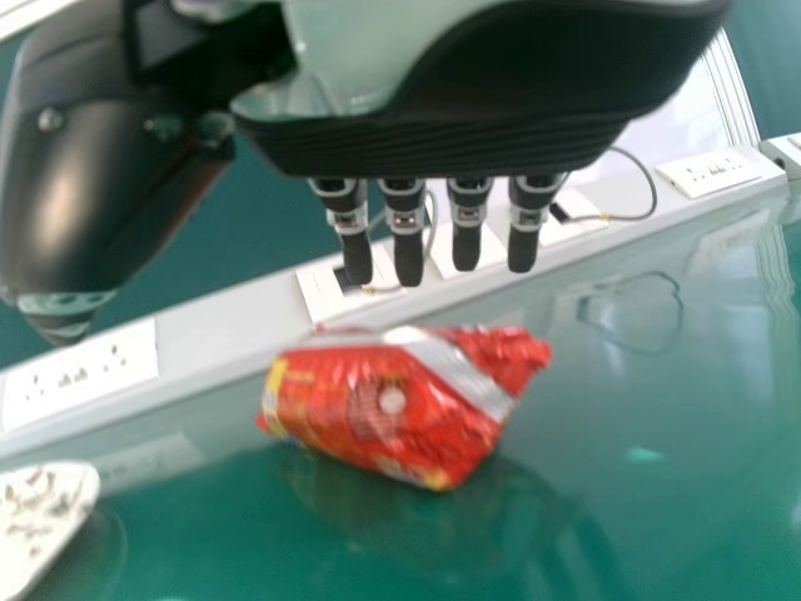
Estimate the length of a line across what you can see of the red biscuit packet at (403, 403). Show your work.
True size ≈ 5.1 cm
Opposite edges: (403, 479), (405, 327)
Size in pixels = √((405 - 403)² + (479 - 327)²) = 152 px
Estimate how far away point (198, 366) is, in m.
0.457
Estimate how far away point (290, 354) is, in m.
0.207
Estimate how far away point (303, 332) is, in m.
0.482
